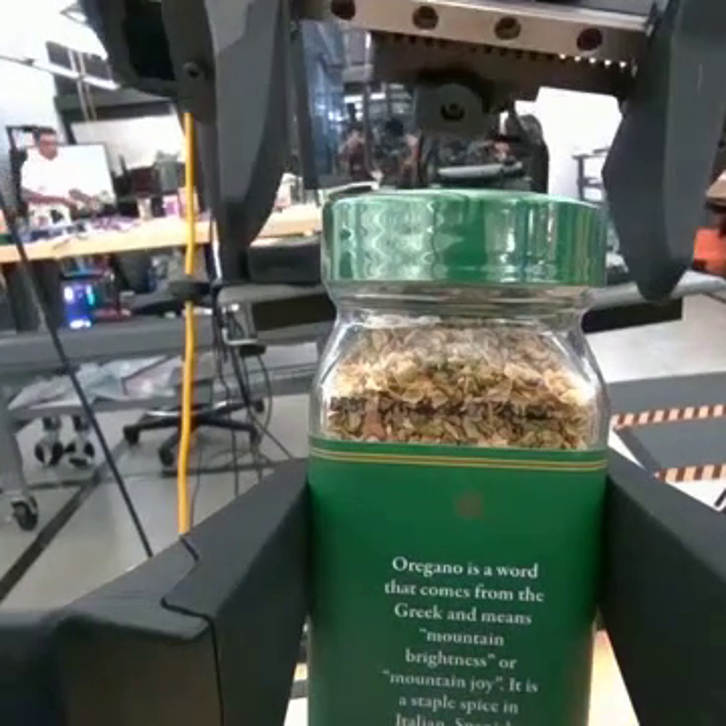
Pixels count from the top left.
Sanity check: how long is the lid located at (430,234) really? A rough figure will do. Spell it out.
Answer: Four centimetres
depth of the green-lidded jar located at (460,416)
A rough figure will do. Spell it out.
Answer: Nine centimetres
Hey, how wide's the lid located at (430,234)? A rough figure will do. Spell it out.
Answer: One centimetre
